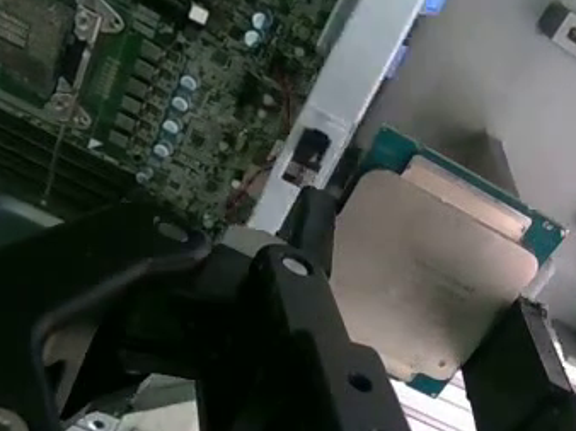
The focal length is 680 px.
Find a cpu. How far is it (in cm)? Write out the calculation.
Position in the image: (426, 270)
Opposite edges: (336, 221), (501, 311)
Apparent span = √((501 - 336)² + (311 - 221)²) = 188 px
Actual span ≈ 4.1 cm
Depth = focal length · actual span / apparent span = 680 · 4.1 / 188 = 14.8 cm
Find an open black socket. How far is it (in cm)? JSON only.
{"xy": [5, 24], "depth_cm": 33.6}
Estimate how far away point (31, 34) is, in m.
0.34
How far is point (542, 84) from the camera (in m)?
0.35
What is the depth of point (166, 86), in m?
0.35
